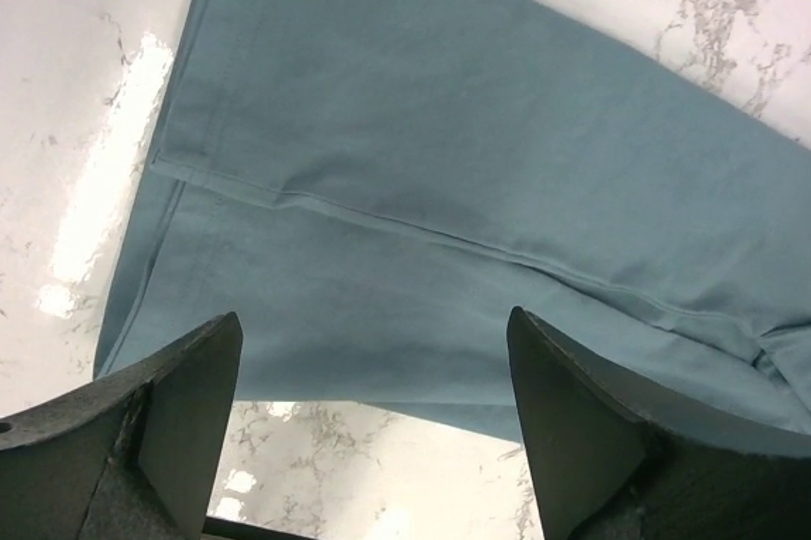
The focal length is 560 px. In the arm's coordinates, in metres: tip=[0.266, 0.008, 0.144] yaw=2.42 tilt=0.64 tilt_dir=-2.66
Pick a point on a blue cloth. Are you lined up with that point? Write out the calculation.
Blue cloth: at (402, 154)
Going straight down, the gripper lands at: (305, 218)
Error right in the image ~ 0.050 m
Error up in the image ~ 0.029 m
Image right, in the arm's axes = (cos(yaw), sin(yaw)) = (cos(2.42), sin(2.42)) = (-0.751, 0.661)
Image up, in the arm's axes = (-sin(yaw), cos(yaw)) = (-0.661, -0.751)
Move = error right * image right + error up * image up = 0.050 * (-0.751, 0.661) + 0.029 * (-0.661, -0.751) = (-0.057, 0.011) m
Target = tip + move = (0.266, 0.008) + (-0.057, 0.011) = (0.209, 0.019) m
Length of the move = sqrt((-0.057)**2 + 0.011**2) = 0.058 m
Lined up (within 0.02 m)? 0.058 >= 0.02, so no
